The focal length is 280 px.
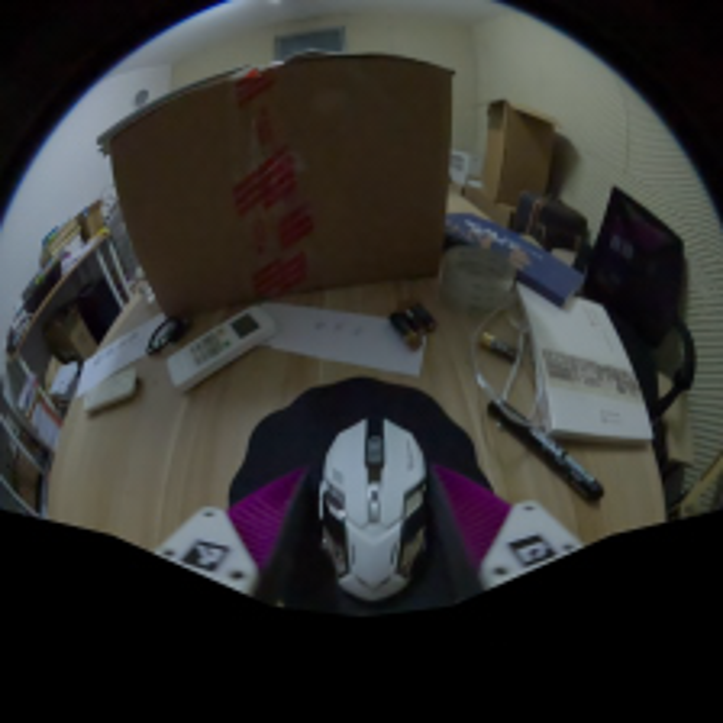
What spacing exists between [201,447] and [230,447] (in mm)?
31

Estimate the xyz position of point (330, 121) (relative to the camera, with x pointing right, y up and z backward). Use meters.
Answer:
(-0.032, 0.242, -0.204)

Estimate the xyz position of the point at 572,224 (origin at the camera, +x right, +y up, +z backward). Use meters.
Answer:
(1.220, 0.790, -1.126)

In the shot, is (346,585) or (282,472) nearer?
(346,585)

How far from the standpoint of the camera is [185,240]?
10.50 inches

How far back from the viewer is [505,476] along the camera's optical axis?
192 millimetres

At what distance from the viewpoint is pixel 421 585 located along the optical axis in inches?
5.46

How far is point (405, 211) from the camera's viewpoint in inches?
11.89

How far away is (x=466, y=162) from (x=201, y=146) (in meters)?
2.63

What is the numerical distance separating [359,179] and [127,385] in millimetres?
365

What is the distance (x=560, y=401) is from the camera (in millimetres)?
214

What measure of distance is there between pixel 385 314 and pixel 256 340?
0.15m

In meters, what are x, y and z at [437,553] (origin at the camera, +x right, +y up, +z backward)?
(0.053, -0.136, -0.159)

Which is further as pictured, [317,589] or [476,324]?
[476,324]

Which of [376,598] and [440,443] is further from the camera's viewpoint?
[440,443]

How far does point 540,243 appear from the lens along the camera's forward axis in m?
1.26

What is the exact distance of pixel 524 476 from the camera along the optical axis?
0.621ft

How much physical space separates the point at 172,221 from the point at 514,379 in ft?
1.38

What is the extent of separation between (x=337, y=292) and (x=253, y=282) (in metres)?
0.11

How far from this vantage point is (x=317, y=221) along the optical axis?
11.51 inches

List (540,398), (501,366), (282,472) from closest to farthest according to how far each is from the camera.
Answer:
(282,472) < (540,398) < (501,366)

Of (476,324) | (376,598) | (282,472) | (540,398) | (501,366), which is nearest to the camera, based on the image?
(376,598)

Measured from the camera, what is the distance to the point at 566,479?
18.0 centimetres
